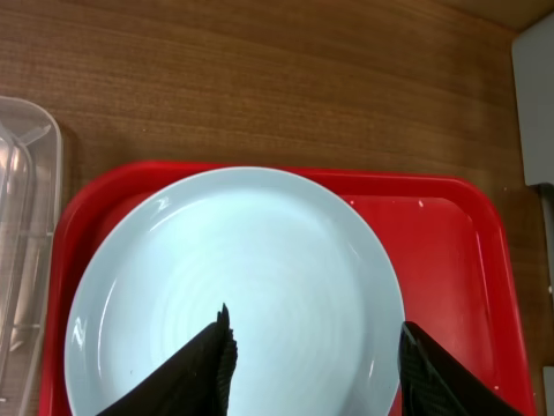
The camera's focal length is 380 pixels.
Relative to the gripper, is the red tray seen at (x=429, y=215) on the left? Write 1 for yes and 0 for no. 0
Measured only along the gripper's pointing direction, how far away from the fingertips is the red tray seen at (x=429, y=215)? Something like 18.7 centimetres.
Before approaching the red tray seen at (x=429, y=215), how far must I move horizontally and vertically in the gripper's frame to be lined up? Move the gripper 8.8 centimetres right and 5.9 centimetres down.
